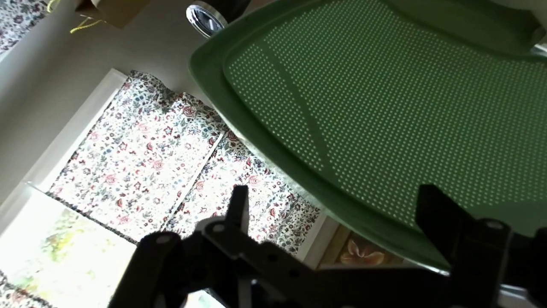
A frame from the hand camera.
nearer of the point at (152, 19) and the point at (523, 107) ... point at (523, 107)
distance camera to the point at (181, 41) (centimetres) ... 162.0
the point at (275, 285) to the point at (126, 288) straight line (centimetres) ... 4.1
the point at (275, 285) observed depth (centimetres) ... 8.1
